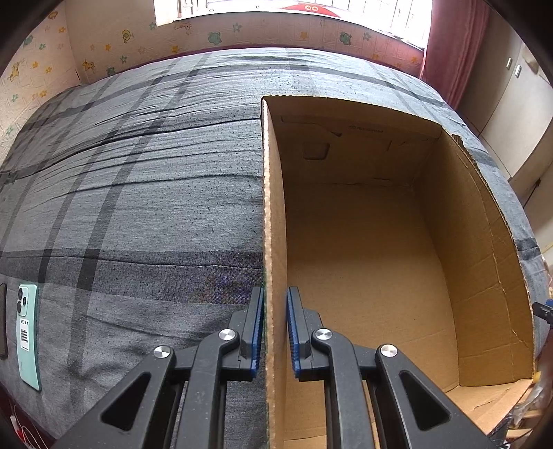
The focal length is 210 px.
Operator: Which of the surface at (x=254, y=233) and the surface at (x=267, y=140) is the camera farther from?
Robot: the surface at (x=254, y=233)
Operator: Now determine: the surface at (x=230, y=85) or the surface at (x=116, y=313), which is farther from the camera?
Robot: the surface at (x=230, y=85)
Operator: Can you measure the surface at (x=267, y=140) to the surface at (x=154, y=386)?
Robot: 13.9 cm
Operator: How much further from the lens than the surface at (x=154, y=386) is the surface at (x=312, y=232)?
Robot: 17.2 cm
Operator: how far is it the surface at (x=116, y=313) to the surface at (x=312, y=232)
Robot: 22.4 cm
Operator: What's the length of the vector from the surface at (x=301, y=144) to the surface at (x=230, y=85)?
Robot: 35.4 cm
